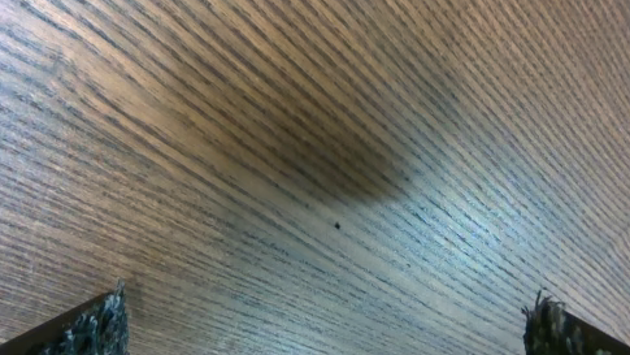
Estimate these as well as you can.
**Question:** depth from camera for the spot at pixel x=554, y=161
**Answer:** ~0.121 m.

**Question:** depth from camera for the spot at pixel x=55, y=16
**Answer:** ~0.077 m.

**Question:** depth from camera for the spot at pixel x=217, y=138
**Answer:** ~0.093 m.

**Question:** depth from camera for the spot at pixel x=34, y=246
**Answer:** ~0.093 m.

